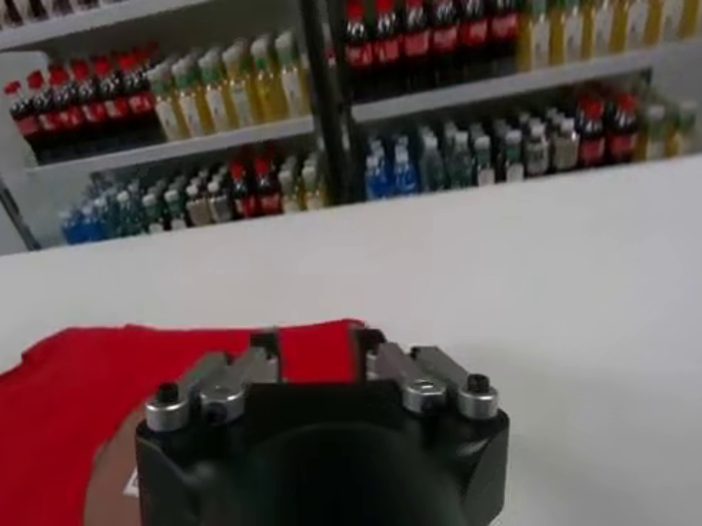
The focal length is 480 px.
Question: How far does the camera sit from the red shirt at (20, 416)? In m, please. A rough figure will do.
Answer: About 0.33 metres.

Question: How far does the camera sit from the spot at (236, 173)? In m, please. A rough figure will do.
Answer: About 1.39 metres.

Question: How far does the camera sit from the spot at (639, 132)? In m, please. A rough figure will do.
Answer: About 1.27 metres.

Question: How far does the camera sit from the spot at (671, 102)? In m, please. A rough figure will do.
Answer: About 1.28 metres.

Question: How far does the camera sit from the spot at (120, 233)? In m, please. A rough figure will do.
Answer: About 1.46 metres.

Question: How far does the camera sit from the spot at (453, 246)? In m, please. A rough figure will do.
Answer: About 0.43 metres.

